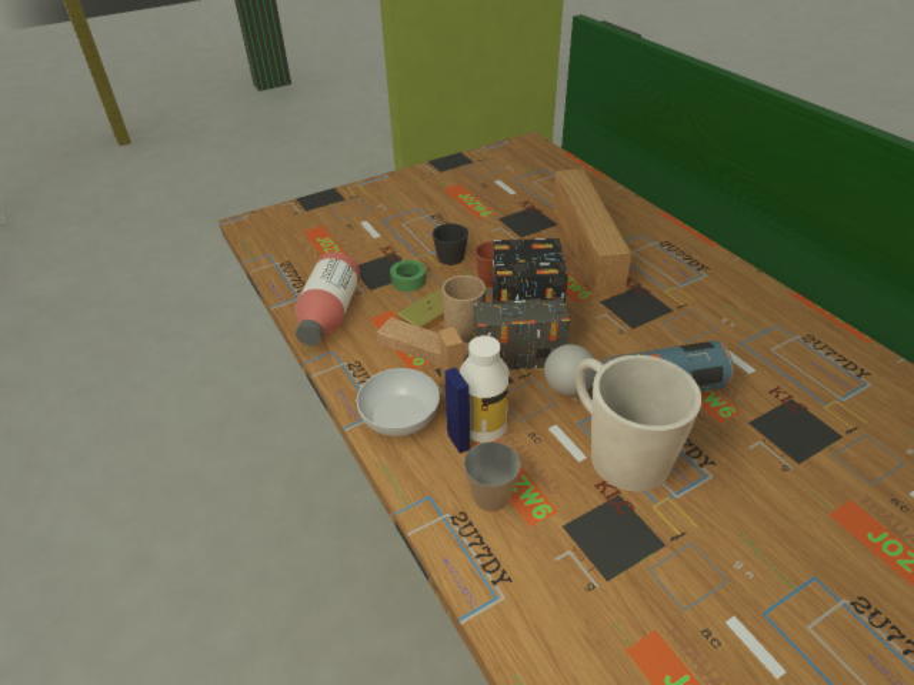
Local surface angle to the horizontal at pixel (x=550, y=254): 0°
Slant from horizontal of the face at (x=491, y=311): 0°
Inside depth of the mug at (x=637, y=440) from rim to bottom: 0.093 m
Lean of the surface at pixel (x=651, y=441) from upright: 4°
